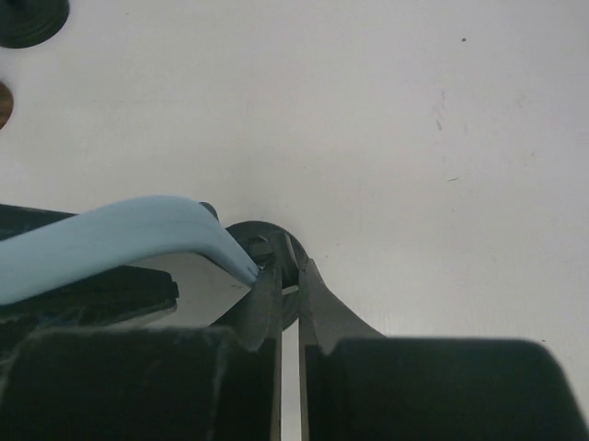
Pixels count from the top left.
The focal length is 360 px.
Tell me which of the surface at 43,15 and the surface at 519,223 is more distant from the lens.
The surface at 43,15.
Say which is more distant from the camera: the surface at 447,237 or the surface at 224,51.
The surface at 224,51.
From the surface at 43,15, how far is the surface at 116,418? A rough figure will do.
600 millimeters.
